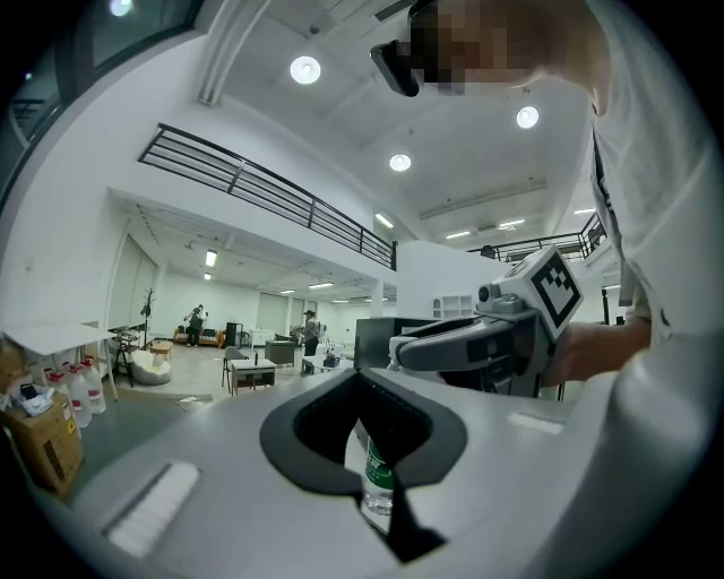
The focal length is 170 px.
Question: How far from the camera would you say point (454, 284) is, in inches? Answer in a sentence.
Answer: The estimated depth of point (454, 284) from the camera is 157.7 in.

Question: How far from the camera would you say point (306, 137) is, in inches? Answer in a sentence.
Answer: The estimated depth of point (306, 137) from the camera is 120.8 in.

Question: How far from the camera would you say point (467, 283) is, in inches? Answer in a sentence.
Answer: The estimated depth of point (467, 283) from the camera is 149.1 in.

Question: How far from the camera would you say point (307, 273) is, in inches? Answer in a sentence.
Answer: The estimated depth of point (307, 273) from the camera is 179.2 in.

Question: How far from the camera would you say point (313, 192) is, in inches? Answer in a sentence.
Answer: The estimated depth of point (313, 192) from the camera is 137.5 in.

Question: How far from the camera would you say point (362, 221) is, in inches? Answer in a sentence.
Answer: The estimated depth of point (362, 221) from the camera is 187.8 in.

